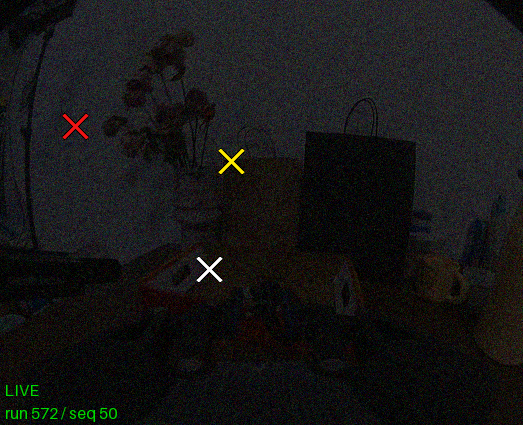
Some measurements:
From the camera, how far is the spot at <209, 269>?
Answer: Around 21.7 inches.
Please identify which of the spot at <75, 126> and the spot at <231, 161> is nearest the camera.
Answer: The spot at <231, 161>.
